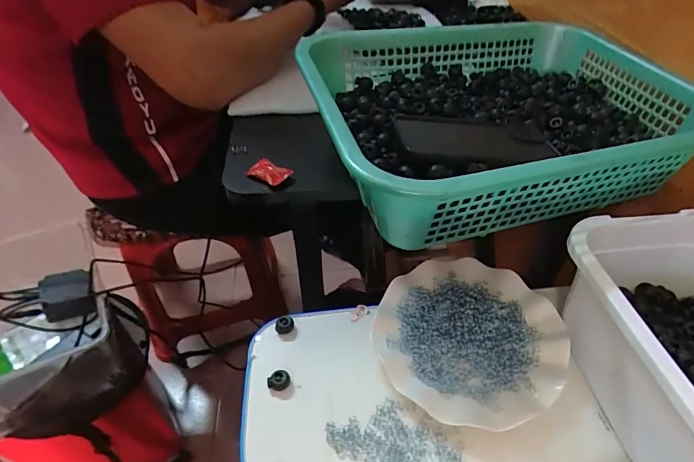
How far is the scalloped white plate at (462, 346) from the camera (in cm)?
40.9
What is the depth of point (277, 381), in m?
0.370
